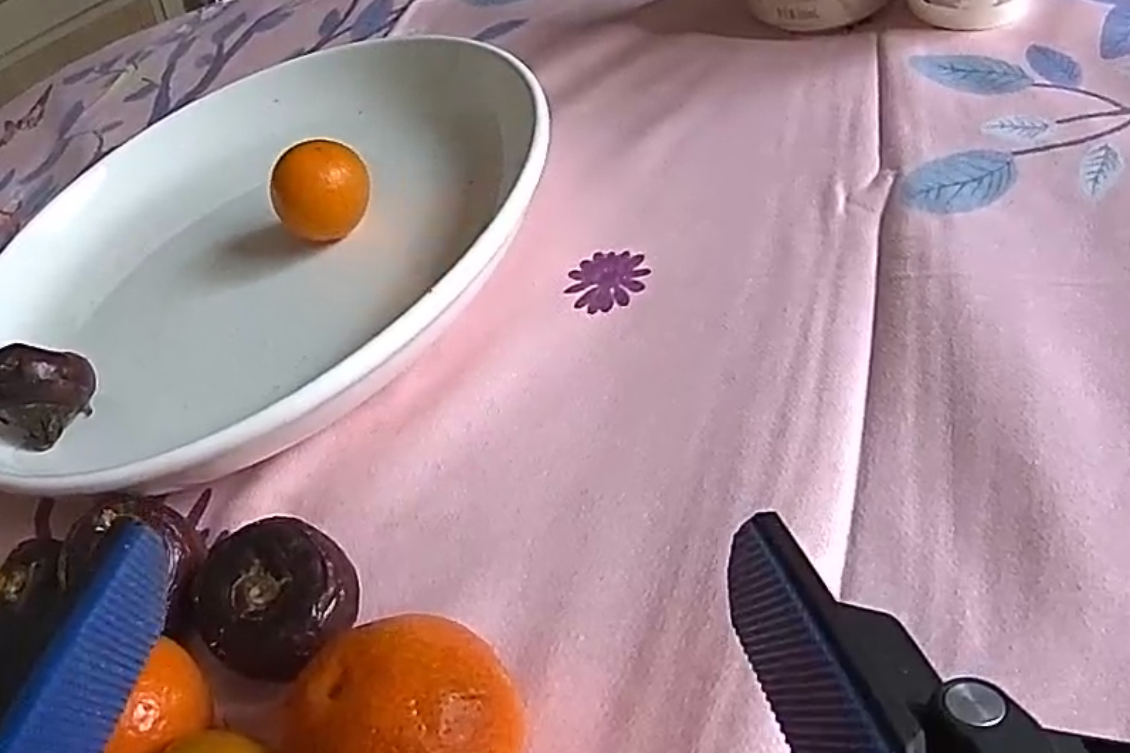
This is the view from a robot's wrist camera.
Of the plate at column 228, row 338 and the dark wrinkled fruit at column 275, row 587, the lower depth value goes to the dark wrinkled fruit.
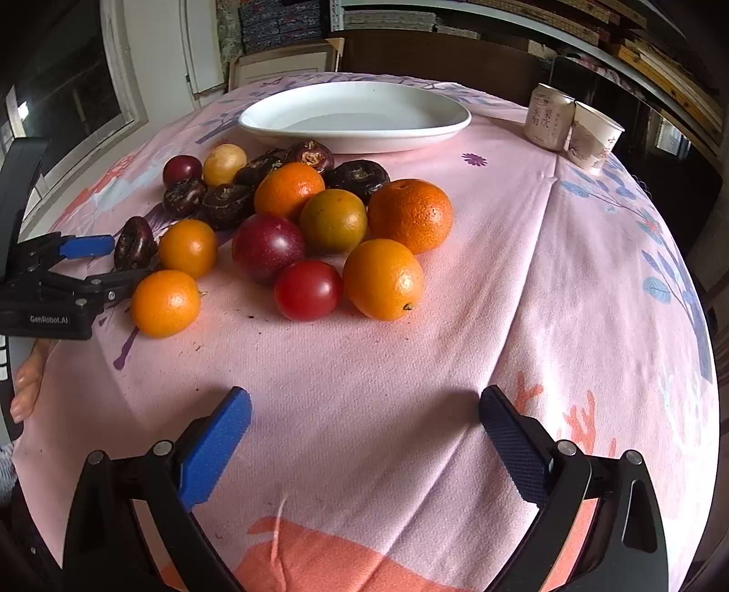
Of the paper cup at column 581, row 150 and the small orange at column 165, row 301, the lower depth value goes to the small orange.
